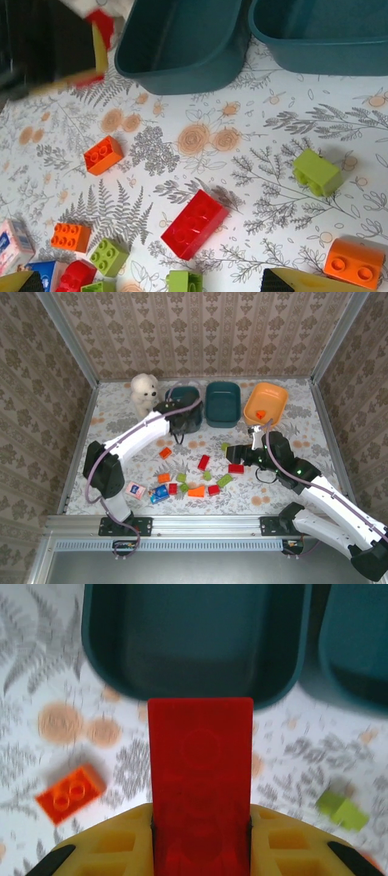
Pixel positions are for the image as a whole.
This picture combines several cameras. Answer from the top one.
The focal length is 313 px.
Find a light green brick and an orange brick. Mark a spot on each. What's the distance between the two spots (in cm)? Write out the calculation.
Light green brick: pixel (318, 170), depth ~ 24.8 cm
Orange brick: pixel (355, 261), depth ~ 21.5 cm
Offset across the image ~ 6.3 cm
Depth offset = 24.8 - 21.5 = 3.3 cm
Distance = sqrt(offset across the image**2 + depth offset**2) = sqrt(6.3**2 + 3.3**2) = 7.1 cm
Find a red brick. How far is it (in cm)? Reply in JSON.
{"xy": [195, 223], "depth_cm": 30.1}
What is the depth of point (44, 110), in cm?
58.2
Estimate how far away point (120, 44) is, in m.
0.408
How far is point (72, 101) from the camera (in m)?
0.540
